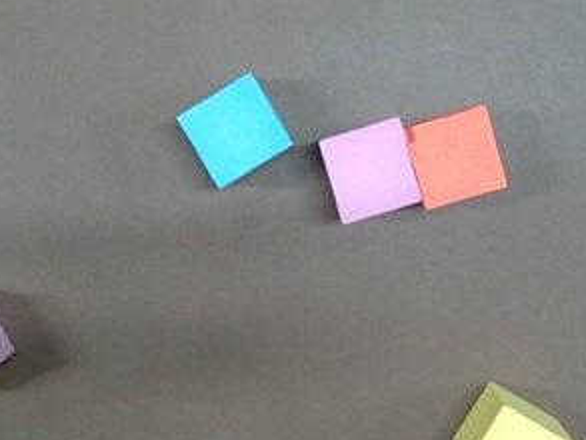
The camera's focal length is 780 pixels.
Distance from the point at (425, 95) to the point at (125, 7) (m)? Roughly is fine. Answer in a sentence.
I'd say 0.24 m.
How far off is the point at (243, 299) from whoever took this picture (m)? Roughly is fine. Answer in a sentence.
I'd say 0.62 m.
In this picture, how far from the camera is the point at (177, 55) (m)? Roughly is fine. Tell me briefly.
Somewhere near 0.60 m.
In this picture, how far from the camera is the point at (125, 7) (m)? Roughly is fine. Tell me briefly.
Looks like 0.60 m.
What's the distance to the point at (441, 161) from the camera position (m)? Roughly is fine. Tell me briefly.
About 0.54 m.
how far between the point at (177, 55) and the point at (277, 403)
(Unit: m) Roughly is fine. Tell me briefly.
~0.29 m
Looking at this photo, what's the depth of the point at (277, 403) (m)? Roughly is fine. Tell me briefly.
About 0.62 m from the camera.
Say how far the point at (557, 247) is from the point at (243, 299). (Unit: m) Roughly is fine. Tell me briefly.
About 0.25 m apart.
